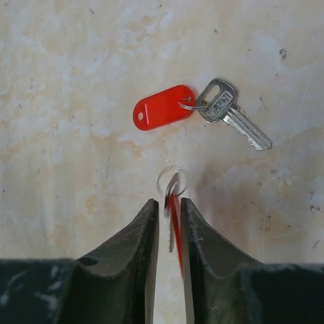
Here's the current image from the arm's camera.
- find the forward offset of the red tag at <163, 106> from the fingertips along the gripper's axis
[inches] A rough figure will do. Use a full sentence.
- The approach depth from the fingertips to the red tag at <163, 106> is about 3 inches.
